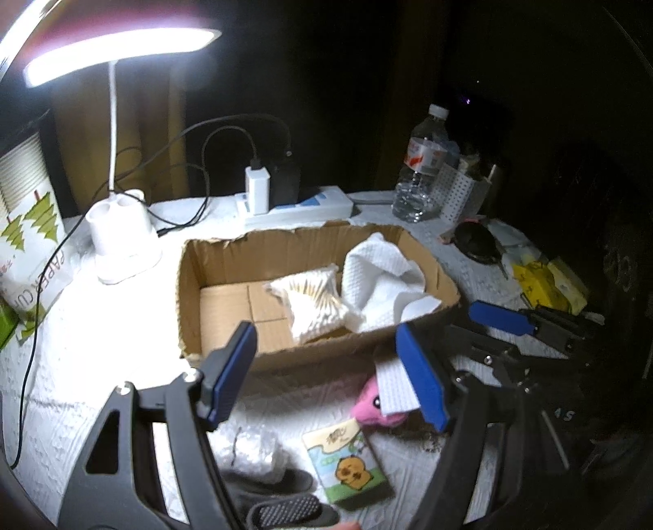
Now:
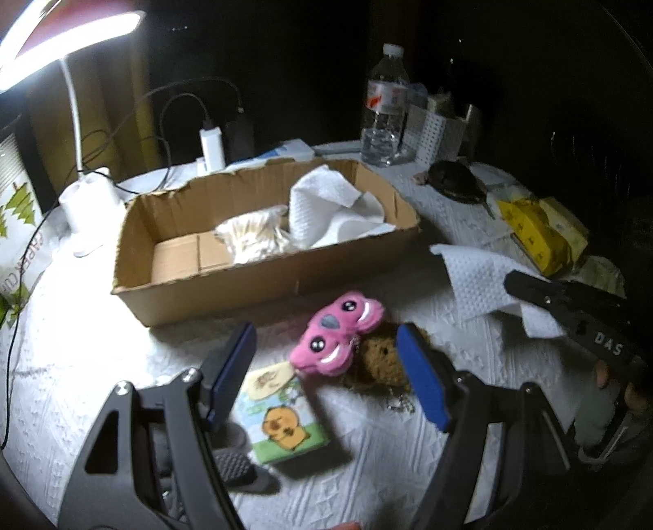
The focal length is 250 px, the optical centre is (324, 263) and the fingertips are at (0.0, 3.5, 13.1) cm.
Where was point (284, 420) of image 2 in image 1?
[353, 467]
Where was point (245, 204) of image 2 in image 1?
[298, 260]
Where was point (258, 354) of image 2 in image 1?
[317, 410]
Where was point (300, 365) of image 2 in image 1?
[362, 419]
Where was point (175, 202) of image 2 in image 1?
[229, 251]
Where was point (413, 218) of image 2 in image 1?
[454, 294]
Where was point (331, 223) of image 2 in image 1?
[376, 286]
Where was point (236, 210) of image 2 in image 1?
[288, 265]
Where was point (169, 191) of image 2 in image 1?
[225, 240]
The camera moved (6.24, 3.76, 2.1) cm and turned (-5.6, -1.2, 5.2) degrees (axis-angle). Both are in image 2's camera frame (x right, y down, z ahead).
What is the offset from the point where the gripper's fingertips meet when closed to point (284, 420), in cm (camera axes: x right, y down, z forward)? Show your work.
Same point in image 1: (353, 467)
Lens distortion: too large to triangulate
Depth by eye ≈ 13.1 cm
Right of the camera ≈ -2.5 cm
Down from the camera ≈ 9.8 cm
From the fingertips = (right, down, depth) − fingertips = (-2.5, 9.8, 13.1) − (0.0, 3.5, 13.1) = (-2.5, 6.3, 0.0) cm
Would the fingertips close on that exact spot? no
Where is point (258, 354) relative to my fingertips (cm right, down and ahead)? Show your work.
Same point in image 1: (317, 410)
Lens distortion: too large to triangulate
Depth by eye ≈ 18.5 cm
Right of the camera ≈ -5.3 cm
Down from the camera ≈ 7.3 cm
From the fingertips = (right, down, depth) − fingertips = (-5.3, 7.3, 18.5) − (0.0, 3.5, 13.1) = (-5.3, 3.8, 5.4) cm
Would the fingertips close on that exact spot? no
